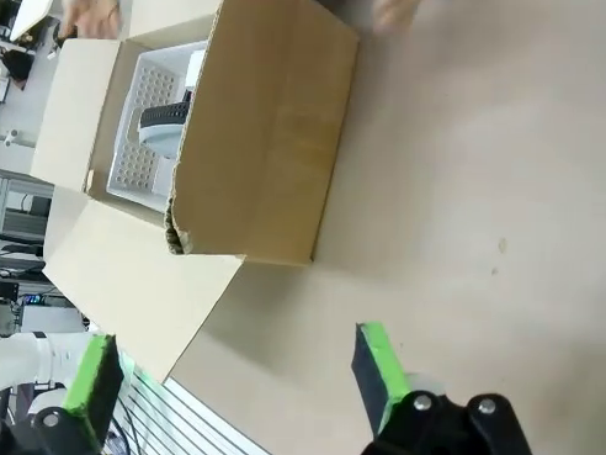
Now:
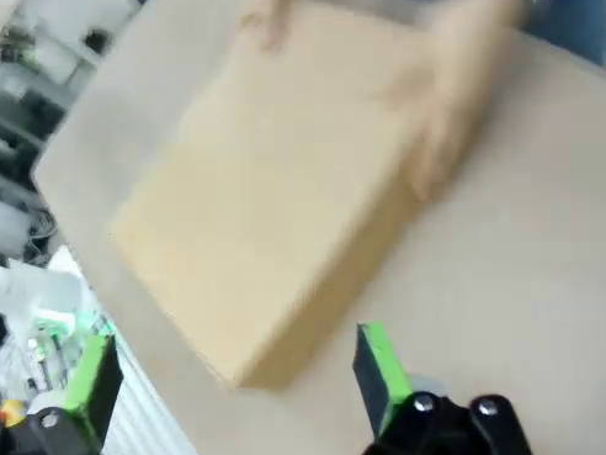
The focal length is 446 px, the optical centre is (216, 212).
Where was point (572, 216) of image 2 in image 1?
[422, 65]
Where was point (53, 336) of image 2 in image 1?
hidden
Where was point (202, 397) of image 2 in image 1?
[209, 365]
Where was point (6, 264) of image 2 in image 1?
[44, 335]
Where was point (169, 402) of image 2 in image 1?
[190, 383]
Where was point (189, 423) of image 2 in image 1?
[208, 392]
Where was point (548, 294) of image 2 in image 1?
[429, 139]
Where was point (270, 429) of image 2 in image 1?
[263, 366]
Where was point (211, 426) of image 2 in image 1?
[223, 386]
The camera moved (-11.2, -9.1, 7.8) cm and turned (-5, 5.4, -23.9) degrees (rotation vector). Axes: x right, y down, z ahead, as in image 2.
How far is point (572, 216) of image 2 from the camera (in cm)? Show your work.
In image 1: (422, 65)
Lens distortion: too large to triangulate
Estimated depth ≈ 30.9 cm
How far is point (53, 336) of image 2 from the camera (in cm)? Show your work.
In image 1: hidden, so can't triangulate
Estimated depth ≈ 80.8 cm
